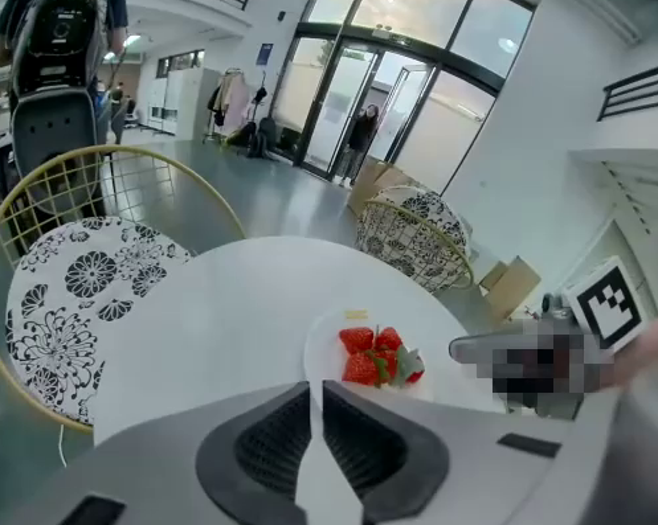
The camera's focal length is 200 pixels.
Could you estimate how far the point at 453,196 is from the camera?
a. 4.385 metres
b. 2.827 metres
b.
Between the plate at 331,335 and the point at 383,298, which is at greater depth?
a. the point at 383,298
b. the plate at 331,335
a.
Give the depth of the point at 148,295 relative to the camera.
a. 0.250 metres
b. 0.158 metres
b.
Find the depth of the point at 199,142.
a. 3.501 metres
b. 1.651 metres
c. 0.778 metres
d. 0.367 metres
a.
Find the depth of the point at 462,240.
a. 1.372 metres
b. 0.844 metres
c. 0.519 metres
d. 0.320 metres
c.
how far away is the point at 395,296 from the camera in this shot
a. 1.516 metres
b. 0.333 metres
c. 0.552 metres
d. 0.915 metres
b.
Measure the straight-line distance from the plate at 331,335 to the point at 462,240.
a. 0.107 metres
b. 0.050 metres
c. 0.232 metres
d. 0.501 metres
d.
